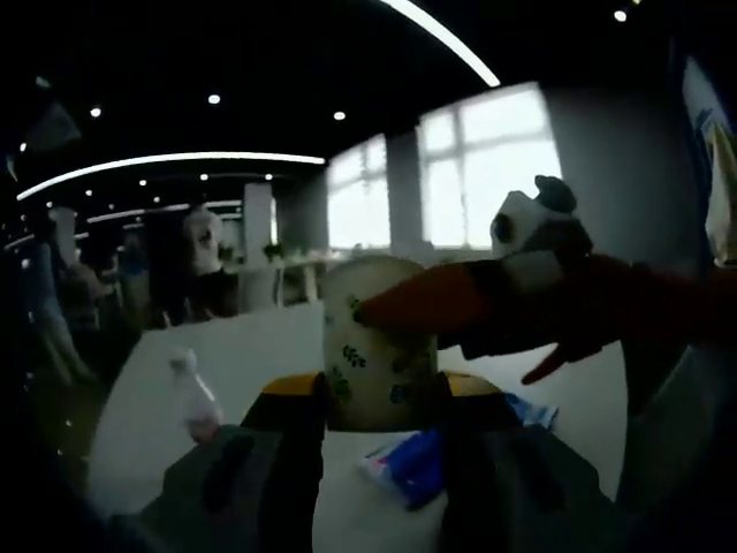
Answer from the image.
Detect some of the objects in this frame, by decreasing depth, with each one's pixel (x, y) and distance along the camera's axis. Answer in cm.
1. blue plastic packet: [529, 414]; 27.4 cm
2. blue plastic packet: [411, 469]; 20.1 cm
3. clear plastic bottle: [200, 413]; 17.4 cm

